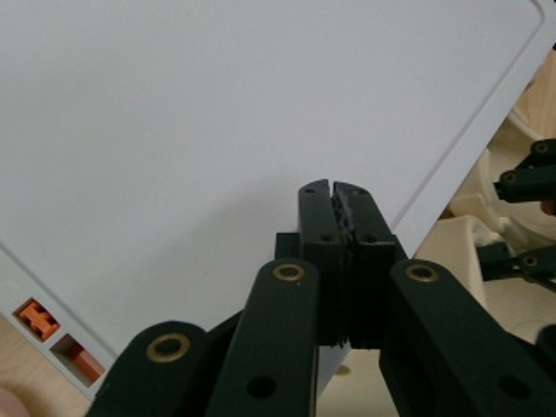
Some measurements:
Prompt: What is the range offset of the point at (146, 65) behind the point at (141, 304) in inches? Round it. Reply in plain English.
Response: Taking the point at (141, 304) as the reference, the point at (146, 65) is farther away by 1 in.

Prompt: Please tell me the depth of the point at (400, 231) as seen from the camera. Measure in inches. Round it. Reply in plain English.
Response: The distance from the camera to the point at (400, 231) comes out to 5 in.

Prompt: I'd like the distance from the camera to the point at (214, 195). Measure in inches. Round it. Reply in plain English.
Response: Relative to the camera, the point at (214, 195) sits at a depth of 5 in.

